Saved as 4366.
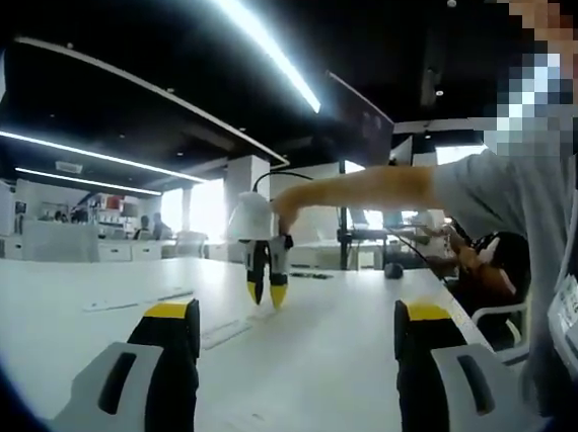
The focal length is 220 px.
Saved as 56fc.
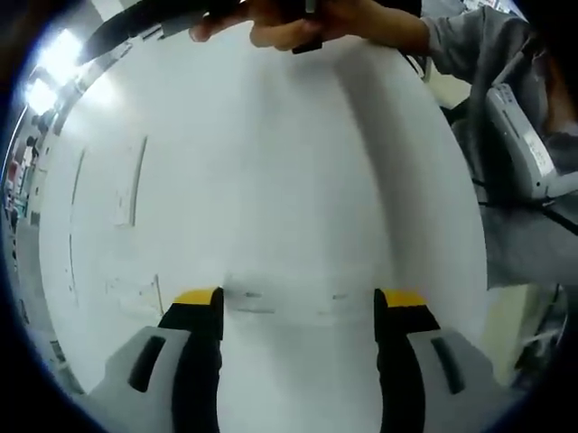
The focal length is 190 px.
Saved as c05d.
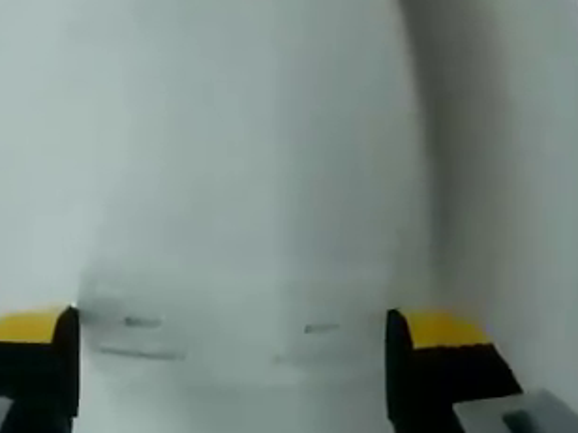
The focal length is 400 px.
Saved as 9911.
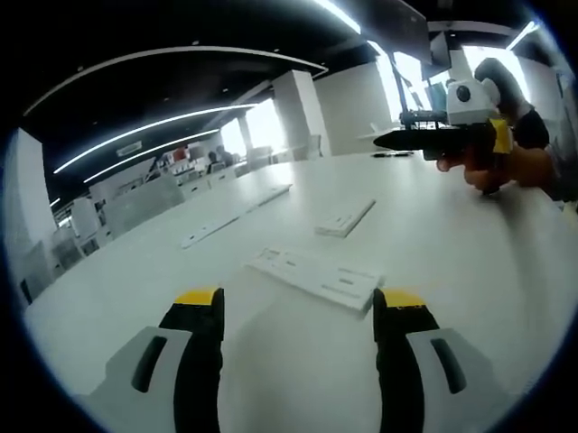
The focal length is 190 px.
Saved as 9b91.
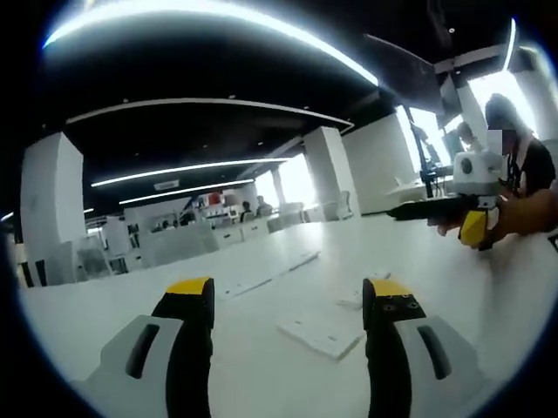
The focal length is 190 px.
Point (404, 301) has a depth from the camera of 7 centimetres.
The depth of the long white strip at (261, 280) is 42 centimetres.
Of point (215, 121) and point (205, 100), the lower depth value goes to point (205, 100).
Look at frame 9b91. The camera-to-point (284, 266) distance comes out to 49 centimetres.
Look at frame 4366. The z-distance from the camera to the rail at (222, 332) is 28 centimetres.
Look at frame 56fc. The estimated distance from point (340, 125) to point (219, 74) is 17 centimetres.
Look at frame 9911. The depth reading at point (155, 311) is 17 centimetres.
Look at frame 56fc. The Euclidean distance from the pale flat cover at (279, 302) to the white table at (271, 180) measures 9 centimetres.
